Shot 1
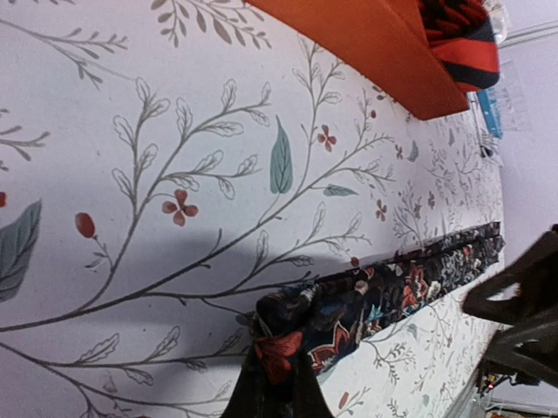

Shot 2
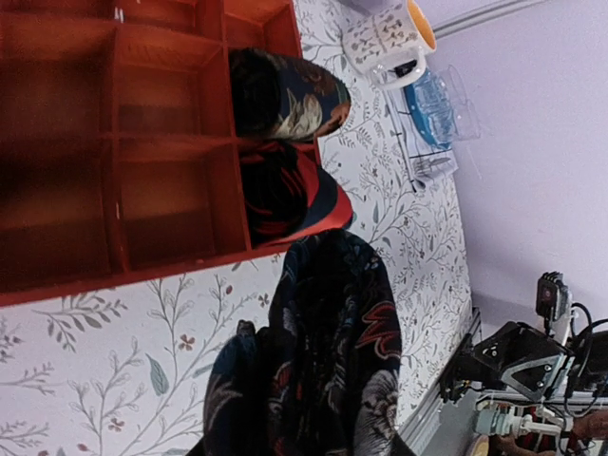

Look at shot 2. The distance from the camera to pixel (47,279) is 0.163 meters.
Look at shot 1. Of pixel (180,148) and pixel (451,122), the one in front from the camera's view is pixel (180,148).
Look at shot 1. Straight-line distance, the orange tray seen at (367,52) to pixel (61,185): 0.169 meters.
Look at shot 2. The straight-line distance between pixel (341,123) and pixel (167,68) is 0.153 meters.
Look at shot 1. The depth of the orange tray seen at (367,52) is 0.157 meters.
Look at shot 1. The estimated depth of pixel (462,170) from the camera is 0.325 meters.
